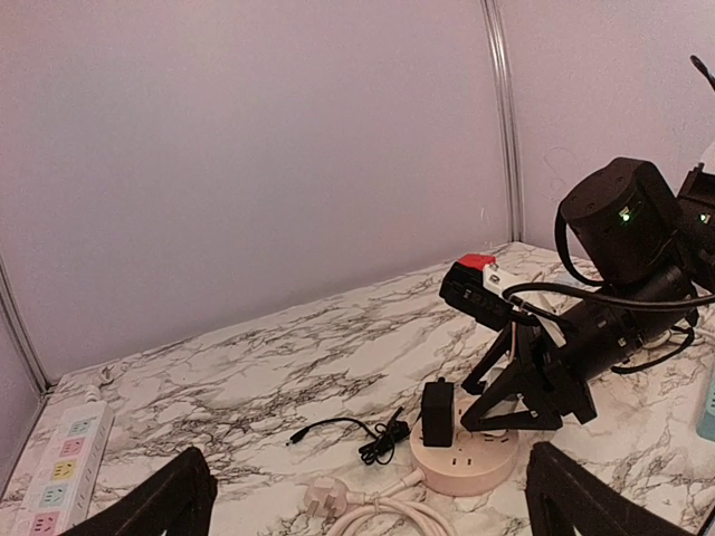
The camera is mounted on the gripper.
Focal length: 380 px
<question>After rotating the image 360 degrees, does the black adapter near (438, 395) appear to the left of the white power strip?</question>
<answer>no</answer>
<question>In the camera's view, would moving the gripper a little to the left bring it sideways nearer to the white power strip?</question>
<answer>yes</answer>
